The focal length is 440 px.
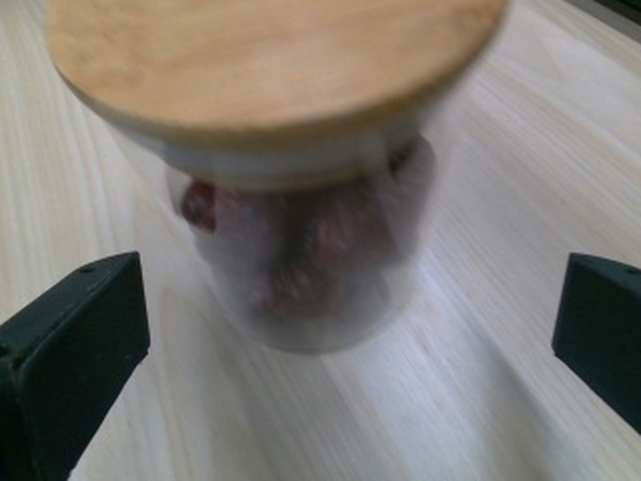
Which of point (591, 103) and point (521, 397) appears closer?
point (521, 397)

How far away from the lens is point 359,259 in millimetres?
92

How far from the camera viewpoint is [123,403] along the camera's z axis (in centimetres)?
11.7

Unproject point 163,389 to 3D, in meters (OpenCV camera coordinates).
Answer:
(-0.043, 0.041, 0.118)

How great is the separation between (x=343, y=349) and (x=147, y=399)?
0.06 meters

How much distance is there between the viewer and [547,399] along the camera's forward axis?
0.11m

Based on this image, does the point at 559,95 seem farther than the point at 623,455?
Yes

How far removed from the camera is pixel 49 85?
19.1 cm

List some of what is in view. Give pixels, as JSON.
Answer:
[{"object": "jar", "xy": [307, 201]}]

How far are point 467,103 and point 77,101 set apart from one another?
0.16 metres

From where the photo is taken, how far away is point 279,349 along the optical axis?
0.401 feet

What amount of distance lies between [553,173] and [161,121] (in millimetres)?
140

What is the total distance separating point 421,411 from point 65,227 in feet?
0.43

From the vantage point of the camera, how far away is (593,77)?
0.17m

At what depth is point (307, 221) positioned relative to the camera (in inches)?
3.43

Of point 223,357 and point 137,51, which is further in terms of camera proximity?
point 223,357

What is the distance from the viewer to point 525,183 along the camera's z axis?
14.8 centimetres

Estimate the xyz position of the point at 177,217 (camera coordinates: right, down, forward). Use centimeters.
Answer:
(-4.9, -0.8, 14.9)
